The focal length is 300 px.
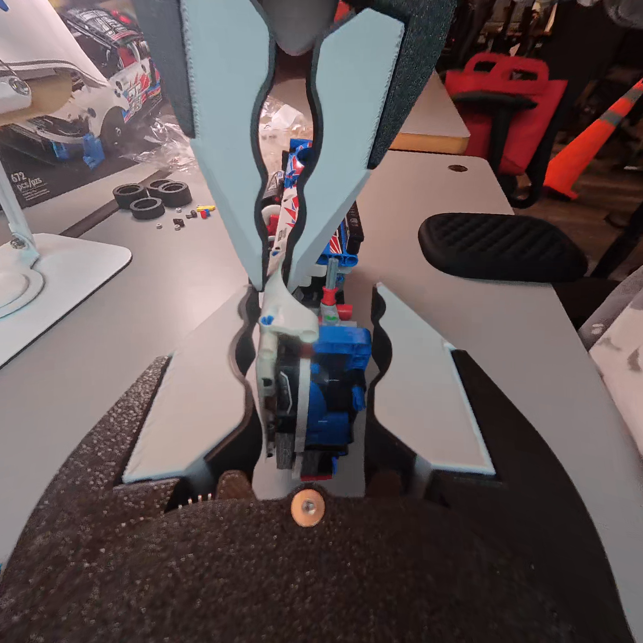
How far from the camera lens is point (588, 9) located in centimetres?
94.1

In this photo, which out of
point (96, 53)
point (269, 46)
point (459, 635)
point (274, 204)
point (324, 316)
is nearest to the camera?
point (459, 635)

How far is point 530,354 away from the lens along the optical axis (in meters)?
0.260

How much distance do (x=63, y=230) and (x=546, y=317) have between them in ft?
1.933

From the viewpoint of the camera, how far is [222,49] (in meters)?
0.085

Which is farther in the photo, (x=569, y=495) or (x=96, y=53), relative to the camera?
(x=96, y=53)

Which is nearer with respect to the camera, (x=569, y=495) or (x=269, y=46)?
(x=569, y=495)

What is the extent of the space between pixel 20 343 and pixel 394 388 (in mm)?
336

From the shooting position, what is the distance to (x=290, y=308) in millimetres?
113

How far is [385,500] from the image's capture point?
0.053m

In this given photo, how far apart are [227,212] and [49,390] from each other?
0.770 ft

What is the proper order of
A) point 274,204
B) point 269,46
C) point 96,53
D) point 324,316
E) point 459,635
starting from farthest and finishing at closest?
1. point 96,53
2. point 274,204
3. point 324,316
4. point 269,46
5. point 459,635

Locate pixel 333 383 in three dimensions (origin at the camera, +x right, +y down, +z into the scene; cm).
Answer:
(0.5, 2.4, 11.6)

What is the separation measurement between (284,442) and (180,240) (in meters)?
0.345

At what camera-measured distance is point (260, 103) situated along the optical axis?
9.5 cm

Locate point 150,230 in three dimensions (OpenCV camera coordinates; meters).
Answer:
(-0.229, -0.123, 0.398)

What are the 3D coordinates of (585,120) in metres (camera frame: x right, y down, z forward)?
(2.530, -1.930, 2.785)

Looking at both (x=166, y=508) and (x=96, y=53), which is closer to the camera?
(x=166, y=508)

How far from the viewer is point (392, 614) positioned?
41 millimetres

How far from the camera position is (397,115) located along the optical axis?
0.099 m

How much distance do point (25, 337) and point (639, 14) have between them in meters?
0.557

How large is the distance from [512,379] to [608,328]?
0.130 meters

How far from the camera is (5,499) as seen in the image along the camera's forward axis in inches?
7.19
